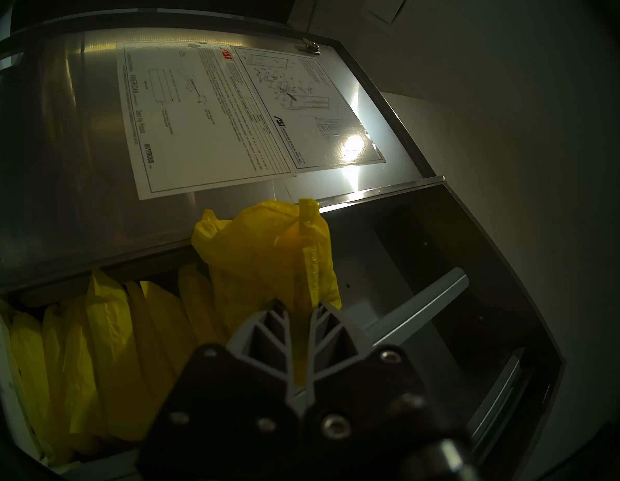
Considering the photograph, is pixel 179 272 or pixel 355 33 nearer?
pixel 179 272

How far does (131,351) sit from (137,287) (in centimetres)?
4.1

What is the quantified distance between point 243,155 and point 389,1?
5.672ft

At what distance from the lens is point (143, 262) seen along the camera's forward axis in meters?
0.136

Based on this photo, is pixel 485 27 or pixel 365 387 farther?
pixel 485 27

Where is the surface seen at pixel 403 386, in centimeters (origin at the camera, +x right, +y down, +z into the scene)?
(2.5, 3.9, 6.4)

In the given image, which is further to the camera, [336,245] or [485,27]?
[485,27]

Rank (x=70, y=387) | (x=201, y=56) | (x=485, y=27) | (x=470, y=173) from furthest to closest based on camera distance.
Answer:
(x=485, y=27)
(x=470, y=173)
(x=201, y=56)
(x=70, y=387)

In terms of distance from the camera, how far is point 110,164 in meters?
0.160

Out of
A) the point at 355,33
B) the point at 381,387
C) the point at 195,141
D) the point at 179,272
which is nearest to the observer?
the point at 381,387

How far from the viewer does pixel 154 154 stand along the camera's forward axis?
179mm

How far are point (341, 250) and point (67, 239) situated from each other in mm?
278

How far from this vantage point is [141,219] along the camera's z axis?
15.6 cm

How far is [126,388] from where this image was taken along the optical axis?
10.3 cm

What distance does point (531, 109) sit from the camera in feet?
3.093

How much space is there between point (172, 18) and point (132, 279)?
1.073ft

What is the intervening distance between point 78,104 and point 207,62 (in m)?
0.145

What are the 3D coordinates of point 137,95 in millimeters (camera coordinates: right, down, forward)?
(-152, -129, 192)

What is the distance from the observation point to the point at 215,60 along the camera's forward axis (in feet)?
0.834

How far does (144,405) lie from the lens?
0.340 feet

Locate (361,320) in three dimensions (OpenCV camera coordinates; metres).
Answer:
(0.060, 0.093, 0.293)

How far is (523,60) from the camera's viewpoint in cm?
89.1

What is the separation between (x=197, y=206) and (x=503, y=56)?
1.513 meters
